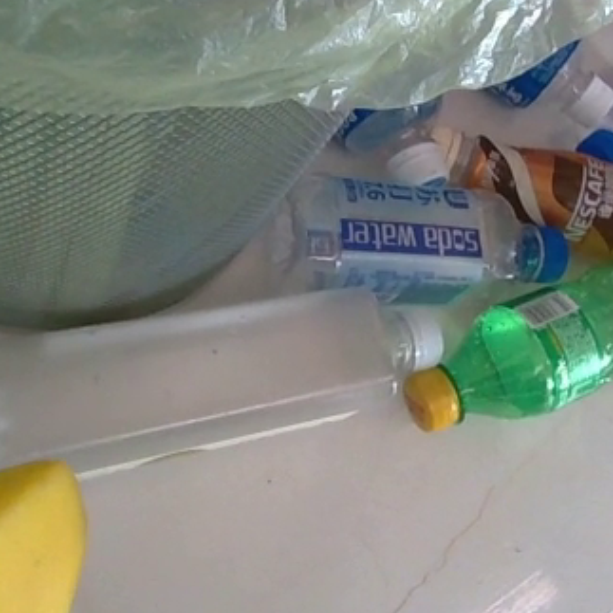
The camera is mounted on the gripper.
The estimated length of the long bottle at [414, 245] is 16.2 centimeters.
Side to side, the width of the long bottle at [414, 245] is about 5.7 centimeters.
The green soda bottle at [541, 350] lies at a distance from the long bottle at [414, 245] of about 8.0 centimeters.
